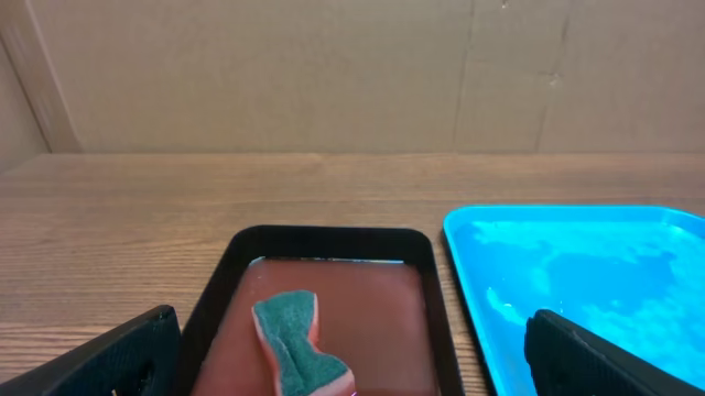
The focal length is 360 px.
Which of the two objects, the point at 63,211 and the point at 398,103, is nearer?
the point at 63,211

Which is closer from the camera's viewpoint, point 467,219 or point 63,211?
point 467,219

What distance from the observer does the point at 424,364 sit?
265 millimetres

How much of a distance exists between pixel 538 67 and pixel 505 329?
1.443ft

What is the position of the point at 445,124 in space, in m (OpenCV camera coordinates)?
(0.153, -0.125, 0.600)

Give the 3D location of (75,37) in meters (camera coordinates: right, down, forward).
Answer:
(-0.431, -0.250, 0.547)

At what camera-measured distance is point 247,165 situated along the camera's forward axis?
0.575 metres

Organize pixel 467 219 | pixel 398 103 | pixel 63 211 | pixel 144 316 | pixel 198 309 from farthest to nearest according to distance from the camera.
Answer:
pixel 398 103 → pixel 63 211 → pixel 467 219 → pixel 198 309 → pixel 144 316

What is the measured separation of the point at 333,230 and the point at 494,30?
1.335ft

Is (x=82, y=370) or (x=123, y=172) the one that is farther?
(x=123, y=172)

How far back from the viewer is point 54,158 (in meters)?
0.609

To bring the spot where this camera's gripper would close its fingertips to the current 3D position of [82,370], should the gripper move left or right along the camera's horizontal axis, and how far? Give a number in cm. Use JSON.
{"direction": "left", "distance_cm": 4.7}

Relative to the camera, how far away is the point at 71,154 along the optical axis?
62.3 centimetres

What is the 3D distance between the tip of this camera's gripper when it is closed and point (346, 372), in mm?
160

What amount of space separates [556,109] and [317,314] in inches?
20.48

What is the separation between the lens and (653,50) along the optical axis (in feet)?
1.763

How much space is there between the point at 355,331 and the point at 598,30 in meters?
0.563

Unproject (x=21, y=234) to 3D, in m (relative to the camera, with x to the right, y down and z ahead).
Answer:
(-0.390, 0.041, 0.415)

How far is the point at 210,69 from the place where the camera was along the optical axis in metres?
0.566

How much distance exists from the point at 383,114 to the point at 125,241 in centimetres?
40.9

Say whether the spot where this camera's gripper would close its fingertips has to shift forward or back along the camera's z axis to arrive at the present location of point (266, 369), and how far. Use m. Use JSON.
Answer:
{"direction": "forward", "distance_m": 0.167}

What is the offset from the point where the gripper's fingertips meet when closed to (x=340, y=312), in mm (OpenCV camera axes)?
(-10, 64, 211)

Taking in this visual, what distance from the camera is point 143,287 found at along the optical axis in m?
0.339

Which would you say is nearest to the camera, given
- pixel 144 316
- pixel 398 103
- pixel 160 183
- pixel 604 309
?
pixel 144 316

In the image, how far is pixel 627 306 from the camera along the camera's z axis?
308 mm

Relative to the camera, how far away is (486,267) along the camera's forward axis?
355 mm

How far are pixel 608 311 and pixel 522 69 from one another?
0.394 m
